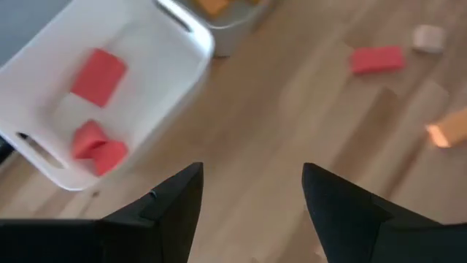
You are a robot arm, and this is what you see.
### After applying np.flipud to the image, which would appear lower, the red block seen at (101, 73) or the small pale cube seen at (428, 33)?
the small pale cube

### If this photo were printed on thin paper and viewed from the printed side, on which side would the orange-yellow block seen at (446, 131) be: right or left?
right

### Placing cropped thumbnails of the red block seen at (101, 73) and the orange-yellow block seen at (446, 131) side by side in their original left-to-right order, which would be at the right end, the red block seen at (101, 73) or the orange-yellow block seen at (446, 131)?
the orange-yellow block

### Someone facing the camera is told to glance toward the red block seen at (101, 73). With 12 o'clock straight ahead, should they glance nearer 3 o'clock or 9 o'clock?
3 o'clock

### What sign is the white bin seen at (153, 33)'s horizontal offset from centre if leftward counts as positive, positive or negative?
positive

